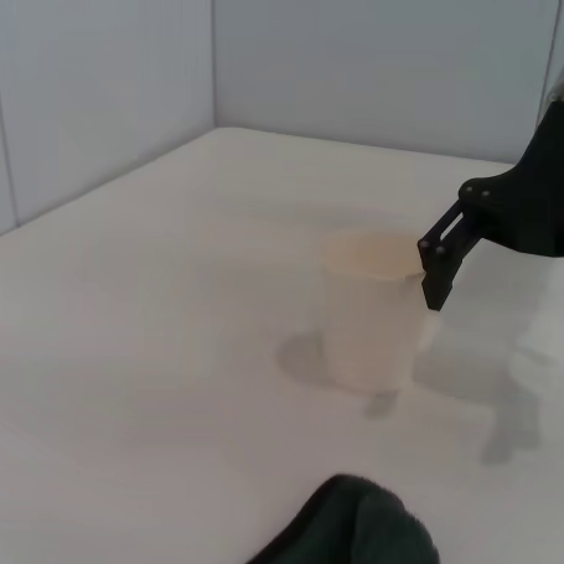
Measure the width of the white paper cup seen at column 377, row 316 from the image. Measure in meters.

0.056 meters.

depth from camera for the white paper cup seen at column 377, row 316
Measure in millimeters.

408 millimeters.

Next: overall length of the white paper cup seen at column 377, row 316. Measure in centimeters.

9.4 centimeters.

